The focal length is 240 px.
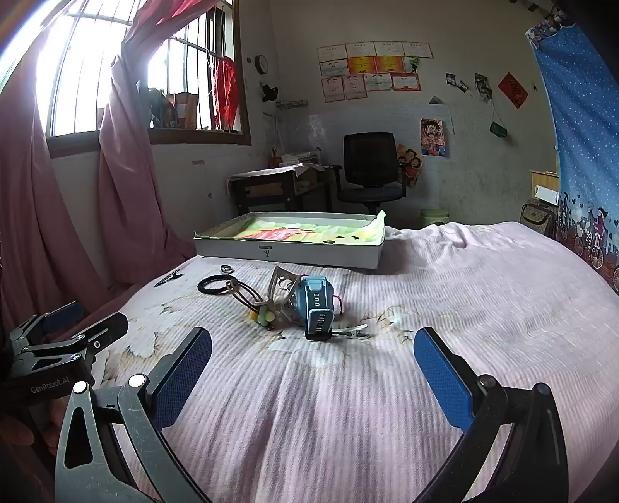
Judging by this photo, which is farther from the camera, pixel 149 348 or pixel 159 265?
pixel 159 265

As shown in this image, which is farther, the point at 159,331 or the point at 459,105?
the point at 459,105

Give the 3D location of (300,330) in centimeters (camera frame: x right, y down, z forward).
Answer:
(-1.1, 7.4, 24.9)

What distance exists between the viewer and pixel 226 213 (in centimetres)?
125.2

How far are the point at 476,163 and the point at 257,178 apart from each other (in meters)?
2.05

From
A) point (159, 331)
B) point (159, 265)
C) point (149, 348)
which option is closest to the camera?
point (149, 348)

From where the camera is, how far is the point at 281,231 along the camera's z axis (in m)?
0.55

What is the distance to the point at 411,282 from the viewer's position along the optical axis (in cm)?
32.1

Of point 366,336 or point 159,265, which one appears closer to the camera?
point 366,336

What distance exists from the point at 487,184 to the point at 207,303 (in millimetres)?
2565

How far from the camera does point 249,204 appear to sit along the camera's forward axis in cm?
128.0

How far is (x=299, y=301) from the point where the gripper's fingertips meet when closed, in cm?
12.0

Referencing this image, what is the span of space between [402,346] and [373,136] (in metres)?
2.01

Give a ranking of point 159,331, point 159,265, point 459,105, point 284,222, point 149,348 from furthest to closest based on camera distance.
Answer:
point 459,105
point 159,265
point 284,222
point 159,331
point 149,348

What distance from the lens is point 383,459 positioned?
9.4cm

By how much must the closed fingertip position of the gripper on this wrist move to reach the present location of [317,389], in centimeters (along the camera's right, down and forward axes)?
(0.3, 5.2, 1.9)

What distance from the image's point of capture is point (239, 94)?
1257mm

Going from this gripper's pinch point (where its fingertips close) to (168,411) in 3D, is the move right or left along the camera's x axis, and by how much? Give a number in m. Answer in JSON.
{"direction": "left", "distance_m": 0.051}

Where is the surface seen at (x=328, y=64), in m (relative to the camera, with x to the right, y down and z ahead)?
(0.171, -1.950, 1.759)

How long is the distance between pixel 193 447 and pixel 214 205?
1201 mm

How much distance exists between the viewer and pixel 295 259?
0.38m

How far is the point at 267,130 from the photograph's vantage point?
1.71m

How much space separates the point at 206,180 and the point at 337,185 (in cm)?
109.1

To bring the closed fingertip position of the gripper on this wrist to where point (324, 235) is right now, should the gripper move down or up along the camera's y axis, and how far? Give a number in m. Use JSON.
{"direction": "up", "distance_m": 0.095}

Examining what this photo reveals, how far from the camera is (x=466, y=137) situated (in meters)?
1.70

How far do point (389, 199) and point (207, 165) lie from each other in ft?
3.94

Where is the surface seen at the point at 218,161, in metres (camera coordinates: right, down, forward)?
(-0.513, -0.547, 1.156)
